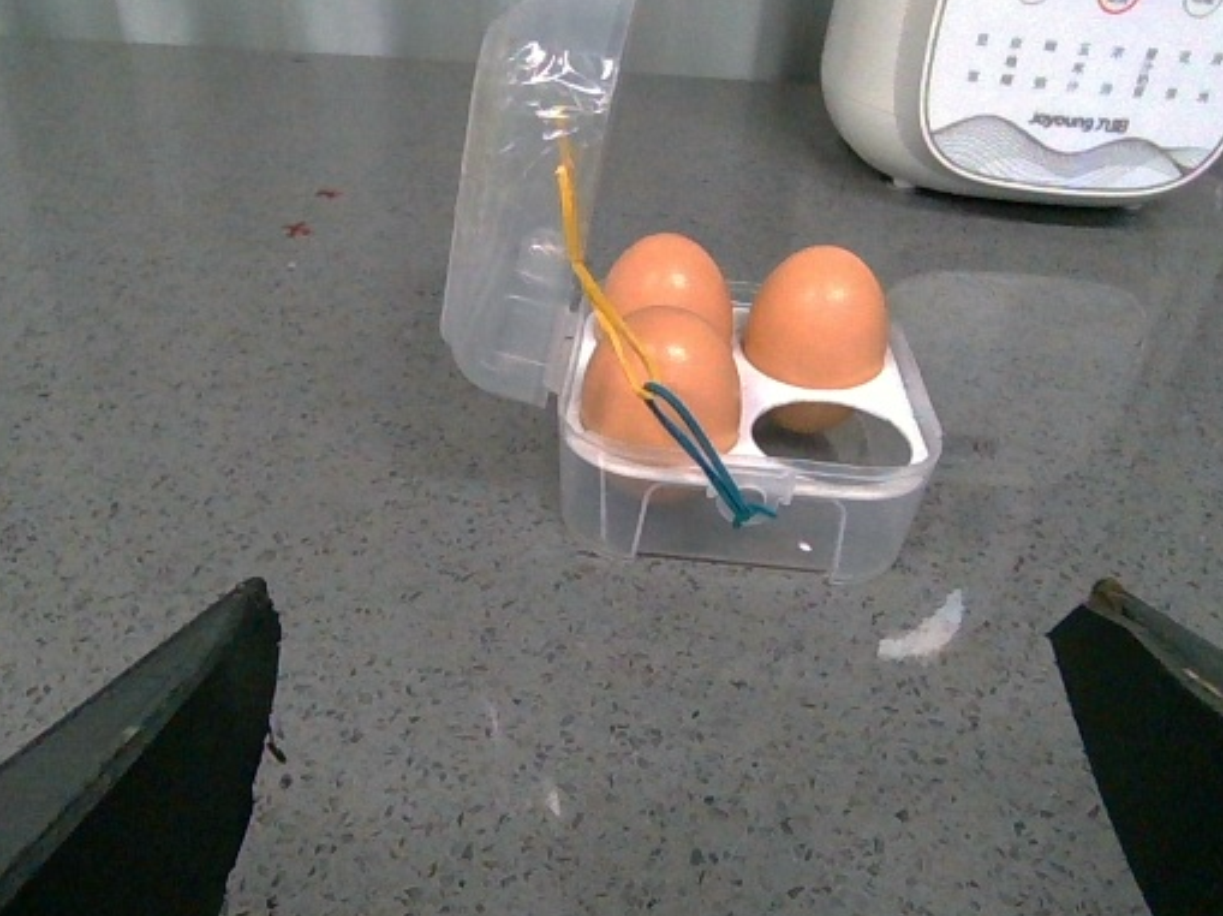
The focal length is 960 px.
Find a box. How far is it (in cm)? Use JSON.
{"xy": [842, 489], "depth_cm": 23.1}
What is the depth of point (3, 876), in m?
0.06
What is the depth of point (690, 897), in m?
0.17
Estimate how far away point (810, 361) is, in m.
0.27
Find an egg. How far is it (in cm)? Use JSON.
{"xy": [666, 268], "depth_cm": 26.9}
